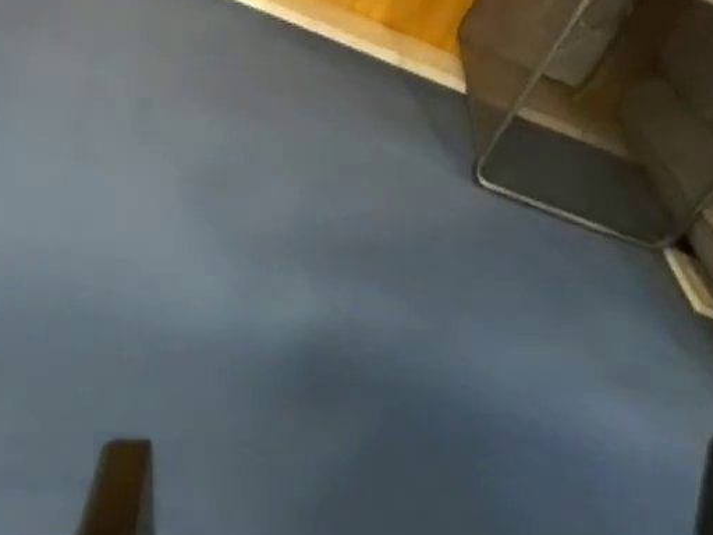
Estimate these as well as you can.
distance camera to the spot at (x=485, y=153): 114 cm
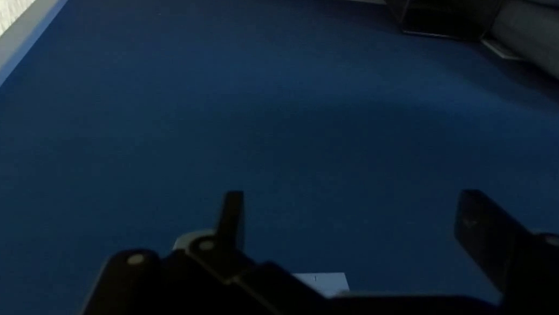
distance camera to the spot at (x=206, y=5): 99 cm
